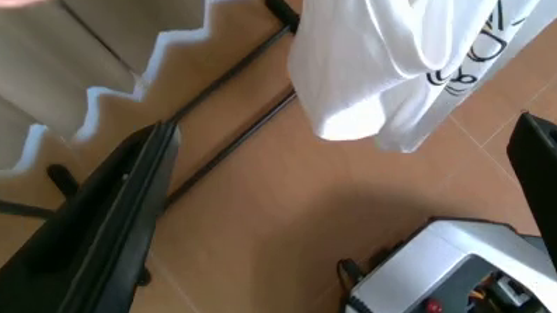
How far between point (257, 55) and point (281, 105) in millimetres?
170

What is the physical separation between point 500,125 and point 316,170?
503mm

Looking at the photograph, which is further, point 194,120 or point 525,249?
point 194,120

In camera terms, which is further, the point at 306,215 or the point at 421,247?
the point at 306,215

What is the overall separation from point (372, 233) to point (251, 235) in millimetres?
308

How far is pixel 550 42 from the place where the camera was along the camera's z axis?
1212 mm

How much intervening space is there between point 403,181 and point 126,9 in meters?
0.814

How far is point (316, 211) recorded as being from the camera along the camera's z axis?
3.868 ft

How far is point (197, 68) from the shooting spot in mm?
1322

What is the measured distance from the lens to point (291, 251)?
1161 mm

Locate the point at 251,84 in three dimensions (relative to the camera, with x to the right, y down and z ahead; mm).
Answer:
(-75, -202, 1293)

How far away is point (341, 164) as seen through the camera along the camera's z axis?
1.202 m

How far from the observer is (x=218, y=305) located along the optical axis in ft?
3.770

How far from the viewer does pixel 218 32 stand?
1.343m

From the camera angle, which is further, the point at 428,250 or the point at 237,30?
the point at 237,30

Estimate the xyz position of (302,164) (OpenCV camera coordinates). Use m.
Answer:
(0.063, 0.022, 1.215)

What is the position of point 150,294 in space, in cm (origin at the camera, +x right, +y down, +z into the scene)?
(-32.3, 34.8, 117.8)

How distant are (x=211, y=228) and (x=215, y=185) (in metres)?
0.111

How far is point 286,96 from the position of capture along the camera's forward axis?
1.268m

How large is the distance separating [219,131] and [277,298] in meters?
0.469

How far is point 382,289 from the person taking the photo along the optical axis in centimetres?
87.6
